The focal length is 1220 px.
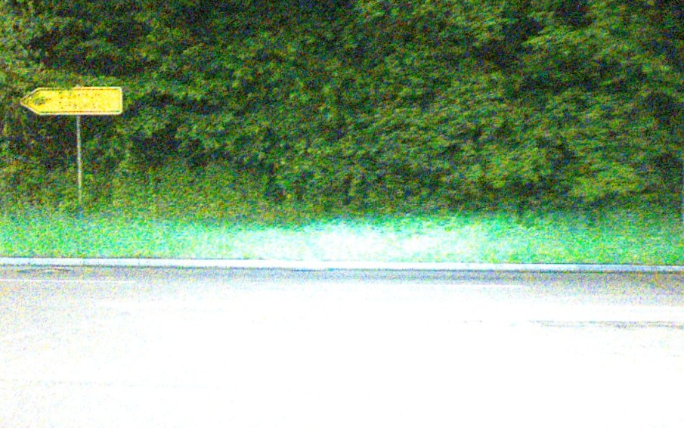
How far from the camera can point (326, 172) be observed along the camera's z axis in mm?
25034

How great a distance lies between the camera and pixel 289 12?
26475 millimetres

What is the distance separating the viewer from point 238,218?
23324 millimetres

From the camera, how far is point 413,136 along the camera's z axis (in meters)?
23.6

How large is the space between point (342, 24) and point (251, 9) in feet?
8.61

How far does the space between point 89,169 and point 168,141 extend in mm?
1918

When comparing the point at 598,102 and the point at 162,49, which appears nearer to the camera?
the point at 598,102

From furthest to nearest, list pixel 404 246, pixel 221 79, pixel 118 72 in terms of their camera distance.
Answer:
pixel 221 79 → pixel 118 72 → pixel 404 246

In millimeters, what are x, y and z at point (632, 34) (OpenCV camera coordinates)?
(5416, -3174, 22554)

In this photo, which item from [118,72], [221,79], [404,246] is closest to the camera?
[404,246]

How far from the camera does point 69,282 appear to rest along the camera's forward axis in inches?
737

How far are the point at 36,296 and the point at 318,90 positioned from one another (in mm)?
10672

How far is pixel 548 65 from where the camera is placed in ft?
78.3

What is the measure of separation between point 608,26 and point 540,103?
86.6 inches

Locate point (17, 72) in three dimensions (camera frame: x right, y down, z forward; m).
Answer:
(-6.09, -2.53, 22.97)

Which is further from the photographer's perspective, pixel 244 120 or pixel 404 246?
pixel 244 120

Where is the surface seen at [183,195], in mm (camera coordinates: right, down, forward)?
(-3253, -360, 25066)

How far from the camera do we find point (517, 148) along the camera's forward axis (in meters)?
23.6

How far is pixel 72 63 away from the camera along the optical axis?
84.9ft

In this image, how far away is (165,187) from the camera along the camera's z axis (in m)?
25.3

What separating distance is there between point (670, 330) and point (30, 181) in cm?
1490

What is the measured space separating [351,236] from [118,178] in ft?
18.0
